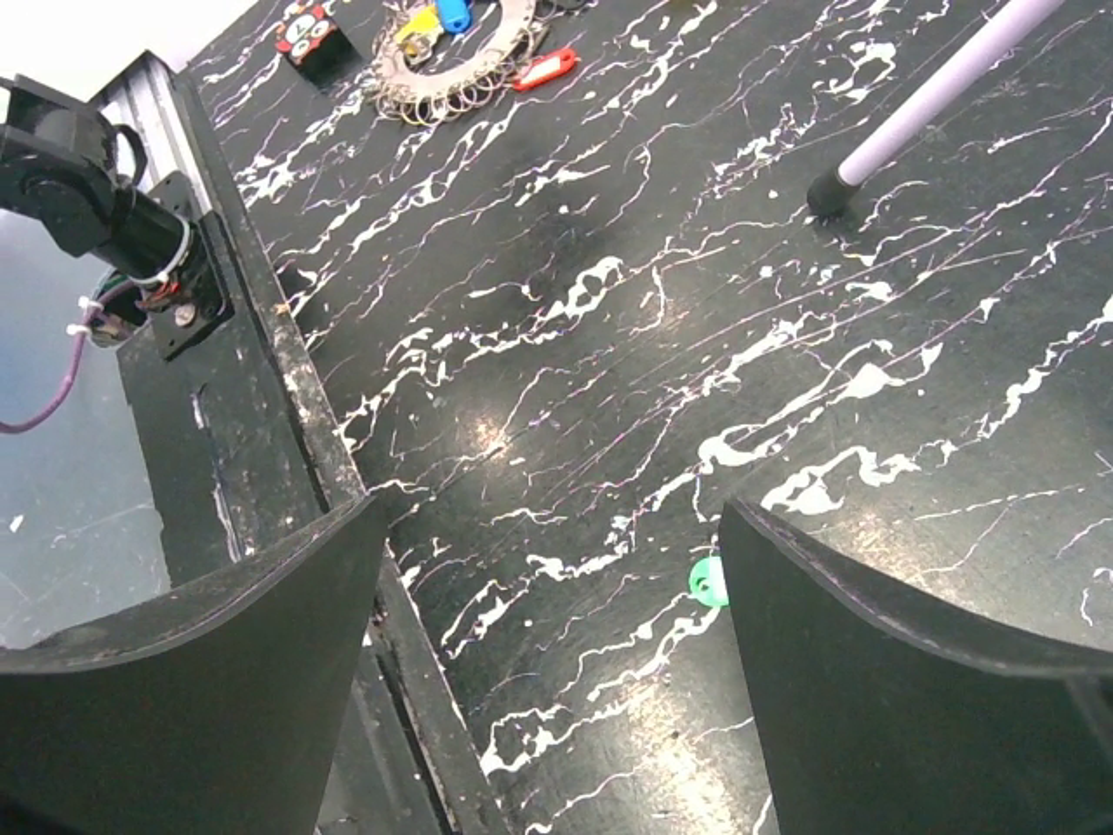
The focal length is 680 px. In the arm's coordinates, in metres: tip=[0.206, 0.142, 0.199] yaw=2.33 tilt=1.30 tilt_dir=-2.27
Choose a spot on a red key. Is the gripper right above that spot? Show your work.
Red key: at (546, 68)
Spot straight below the gripper: (706, 623)
Offset right in the picture ≈ -0.076 m
Offset up in the picture ≈ 0.375 m
Picture right, in the arm's axes = (cos(yaw), sin(yaw)) = (cos(2.33), sin(2.33)) = (-0.688, 0.725)
Picture up, in the arm's axes = (-sin(yaw), cos(yaw)) = (-0.725, -0.688)
Move = offset right × picture right + offset up × picture up = -0.076 × (-0.688, 0.725) + 0.375 × (-0.725, -0.688) = (-0.220, -0.313) m
Target = tip + move = (0.206, 0.142) + (-0.220, -0.313) = (-0.014, -0.171) m
Distance to move = √((-0.220)² + (-0.313)²) = 0.383 m
Lined up (within 0.02 m)? 0.383 ≥ 0.02, so no
